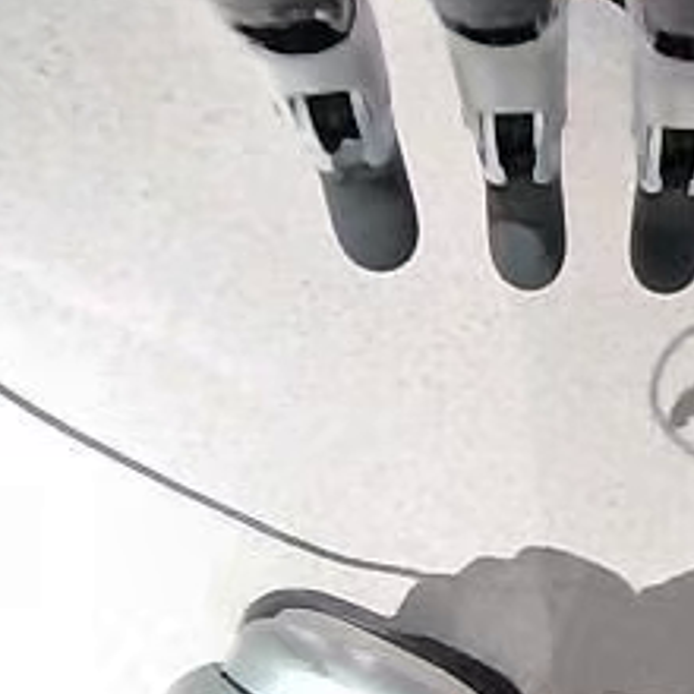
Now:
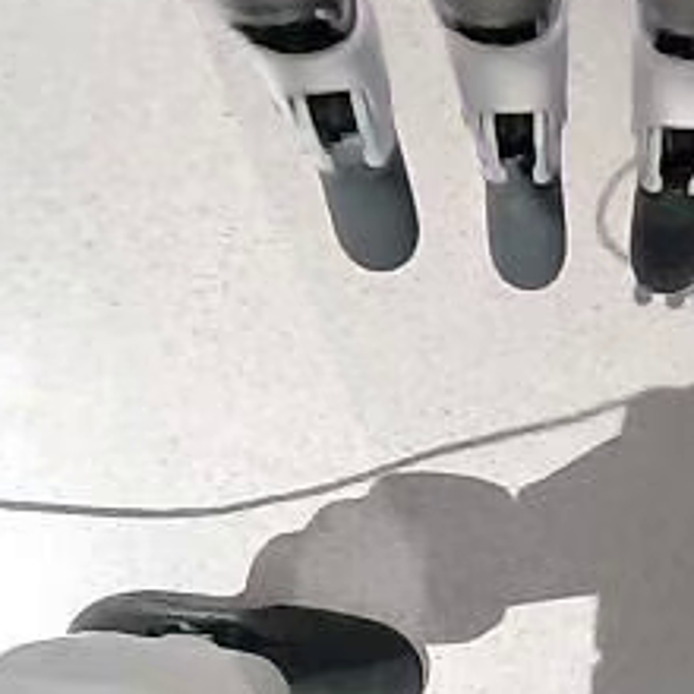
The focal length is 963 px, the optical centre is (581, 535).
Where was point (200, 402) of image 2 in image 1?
[405, 441]
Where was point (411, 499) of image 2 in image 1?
[555, 573]
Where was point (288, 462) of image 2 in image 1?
[463, 511]
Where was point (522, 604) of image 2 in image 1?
out of view
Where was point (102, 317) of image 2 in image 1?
[347, 349]
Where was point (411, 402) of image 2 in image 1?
[578, 486]
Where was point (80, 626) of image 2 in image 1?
[254, 609]
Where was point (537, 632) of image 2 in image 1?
out of view
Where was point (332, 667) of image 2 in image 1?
out of view
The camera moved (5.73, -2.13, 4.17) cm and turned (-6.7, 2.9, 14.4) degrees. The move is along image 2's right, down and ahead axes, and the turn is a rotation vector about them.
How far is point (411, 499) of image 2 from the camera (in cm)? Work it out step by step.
Same point in image 1: (555, 573)
Lens distortion: small
Corrected for the turn = (555, 573) rotated by (6.7, -2.9, -14.4) degrees = (503, 473)
Parallax in x = 503 − 411 = 92 px
Pixels from centre = 503 − 581 = -78 px
Depth = (focal length × move right − pixels from centre × move ahead) / parallax = (963 × 5.73 − (-78) × 4.17) / 92 = (5517.99 − (-325.26)) / 92 = 5843.25 / 92 = 63.5 cm
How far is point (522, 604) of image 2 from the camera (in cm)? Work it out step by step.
Same point in image 1: out of view, so can't triangulate
Depth ≈ 67.2 cm
